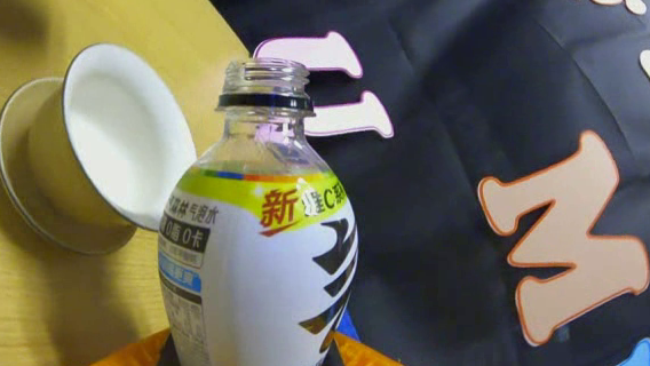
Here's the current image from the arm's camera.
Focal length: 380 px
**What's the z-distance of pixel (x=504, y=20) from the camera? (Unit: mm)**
The camera is 872 millimetres from pixel (x=504, y=20).

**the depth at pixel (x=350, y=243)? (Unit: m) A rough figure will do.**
Depth: 0.12 metres.

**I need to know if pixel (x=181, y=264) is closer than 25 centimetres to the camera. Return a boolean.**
true

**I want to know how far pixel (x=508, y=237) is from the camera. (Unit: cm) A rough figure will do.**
Its depth is about 69 centimetres.

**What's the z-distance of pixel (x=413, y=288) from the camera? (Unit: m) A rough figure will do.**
Estimated at 0.74 metres.

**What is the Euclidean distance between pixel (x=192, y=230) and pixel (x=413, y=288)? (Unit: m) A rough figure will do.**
The distance is about 0.72 metres.

